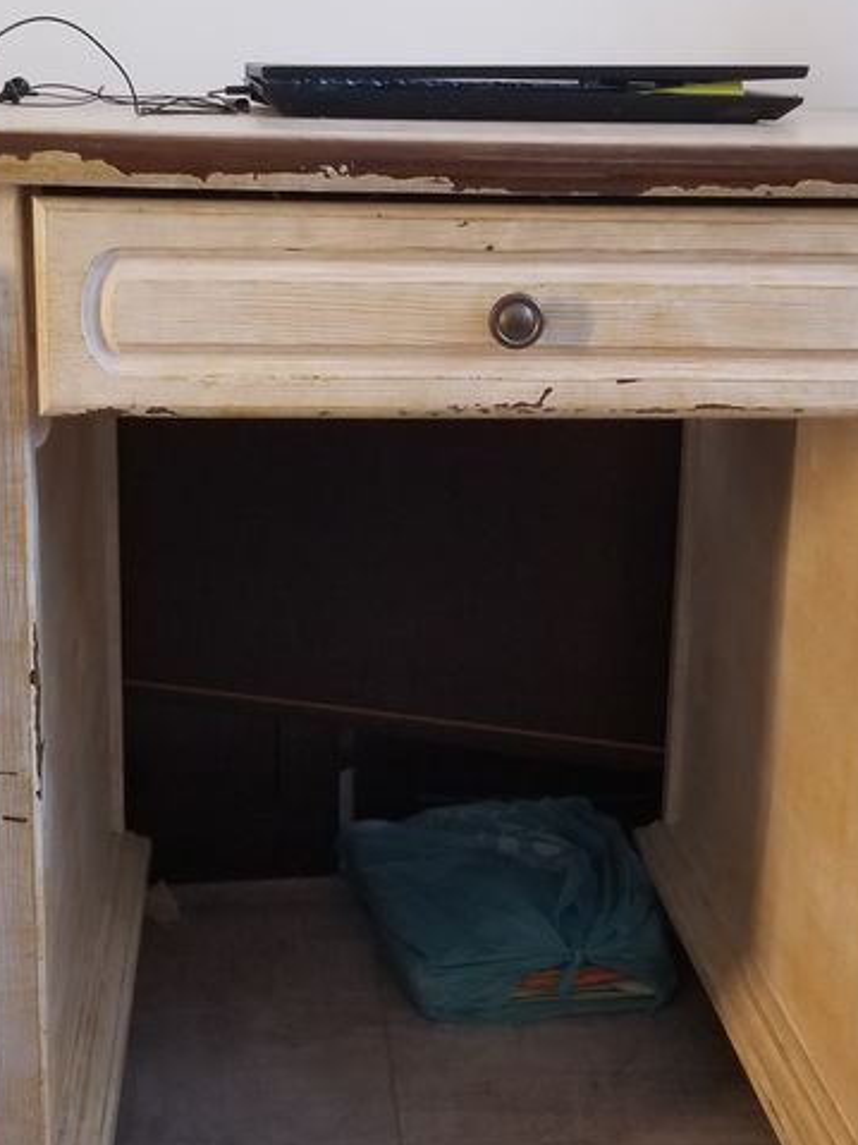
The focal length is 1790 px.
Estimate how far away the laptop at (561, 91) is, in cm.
114.1
